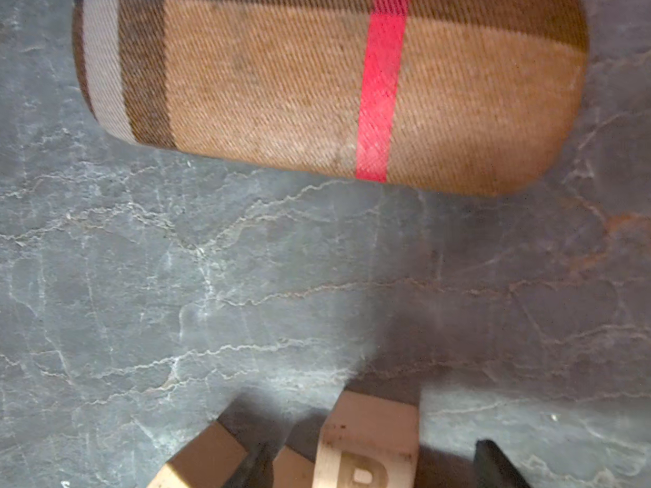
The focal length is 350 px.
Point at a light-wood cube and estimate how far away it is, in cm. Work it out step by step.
Location: (367, 452)
Edges: (315, 462), (414, 478)
Apparent span = sqrt((414 - 315)**2 + (478 - 462)**2) = 100 px
Actual span ~ 3.1 cm
Distance = focal length * actual span / apparent span = 350 * 3.1 / 100 = 10.8 cm
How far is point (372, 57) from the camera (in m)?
0.093
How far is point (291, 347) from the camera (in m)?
0.140
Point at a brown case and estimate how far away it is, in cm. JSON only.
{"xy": [388, 69], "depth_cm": 9.3}
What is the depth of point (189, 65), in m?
0.104
